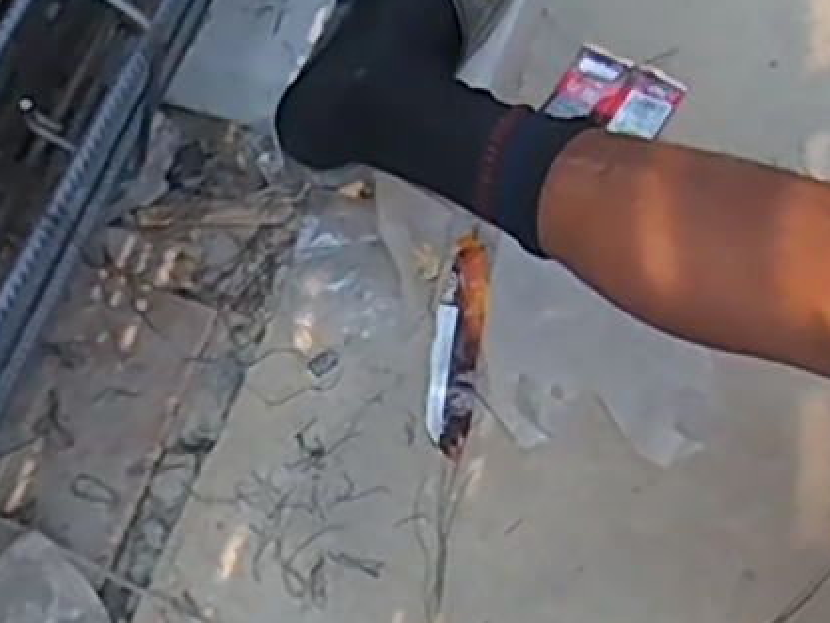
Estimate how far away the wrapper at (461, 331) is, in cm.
78.6
